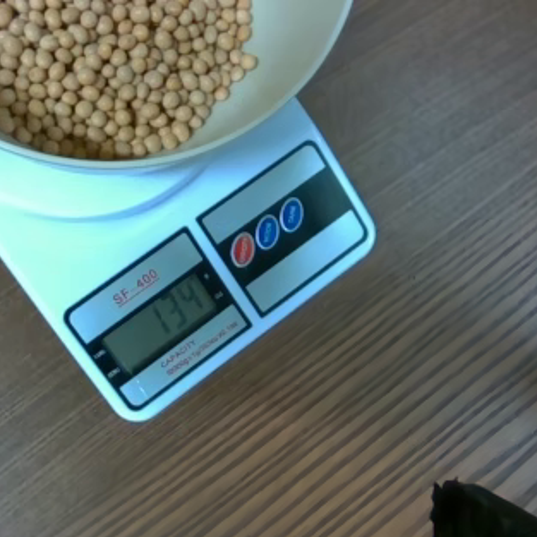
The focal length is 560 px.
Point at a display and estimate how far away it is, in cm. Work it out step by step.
Location: (179, 309)
Edge pixels: (115, 357), (206, 290)
Span in the image = sqrt((206 - 115)^2 + (357 - 290)^2) = 113 px
True span: about 5.1 cm
Distance from the camera = focal length * true span / span in the image = 560 * 5.1 / 113 = 25.3 cm
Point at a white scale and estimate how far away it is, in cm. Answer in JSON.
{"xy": [160, 280], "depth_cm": 24.9}
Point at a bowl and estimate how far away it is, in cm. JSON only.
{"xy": [297, 24], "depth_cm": 21.0}
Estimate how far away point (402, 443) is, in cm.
28.6
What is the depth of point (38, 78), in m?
0.206
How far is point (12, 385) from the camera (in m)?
0.258
